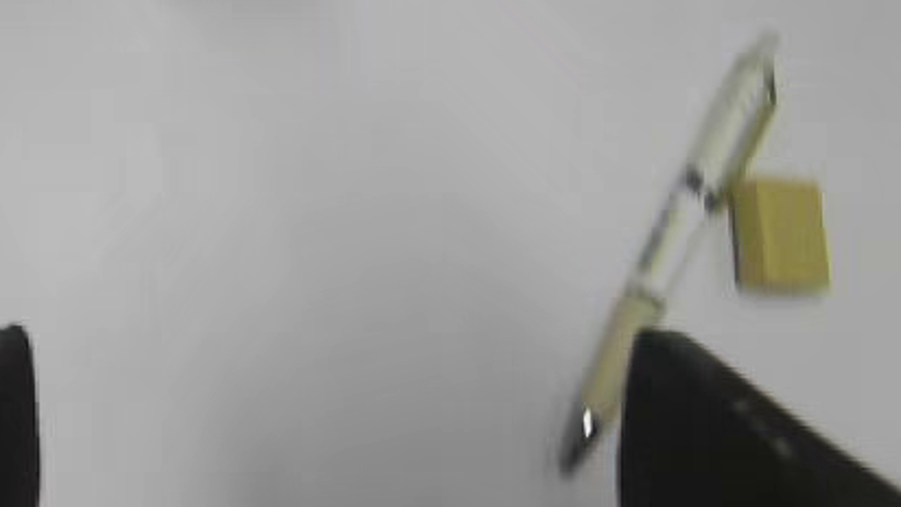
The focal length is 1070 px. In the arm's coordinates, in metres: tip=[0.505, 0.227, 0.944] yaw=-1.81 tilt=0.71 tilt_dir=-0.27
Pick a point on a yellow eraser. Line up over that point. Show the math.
Yellow eraser: at (779, 234)
Where the gripper would land: (297, 473)
Gap right in the image ≈ 0.129 m
Gap up in the image ≈ 0.062 m
Image right, in the arm's axes = (cos(yaw), sin(yaw)) = (cos(-1.81), sin(-1.81)) = (-0.237, -0.972)
Image up, in the arm's axes = (-sin(yaw), cos(yaw)) = (0.972, -0.237)
Move = gap right × image right + gap up × image up = 0.129 × (-0.237, -0.972) + 0.062 × (0.972, -0.237) = (0.030, -0.140) m
New position = tip + move = (0.505, 0.227) + (0.030, -0.140) = (0.535, 0.087) m
Length of the move = √(0.030² + (-0.140)²) = 0.143 m
Lined up before moving (within 0.02 m)? 0.143 ≥ 0.02, so no
